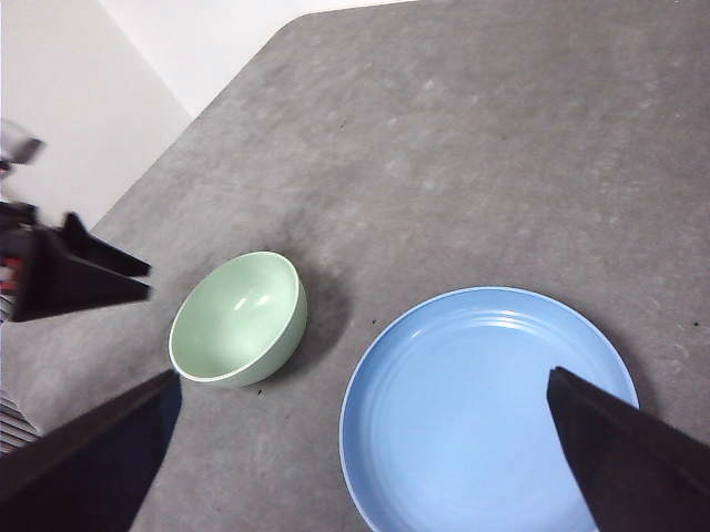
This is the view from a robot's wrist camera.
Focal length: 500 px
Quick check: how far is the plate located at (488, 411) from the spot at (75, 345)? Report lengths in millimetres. roughly 505 millimetres
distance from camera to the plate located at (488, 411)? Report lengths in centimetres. roughly 35 centimetres
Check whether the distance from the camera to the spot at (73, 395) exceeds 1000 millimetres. no
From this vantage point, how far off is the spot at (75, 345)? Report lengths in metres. roughly 0.61 metres
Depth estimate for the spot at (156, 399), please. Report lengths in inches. roughly 4 inches
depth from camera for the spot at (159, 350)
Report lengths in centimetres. roughly 55 centimetres
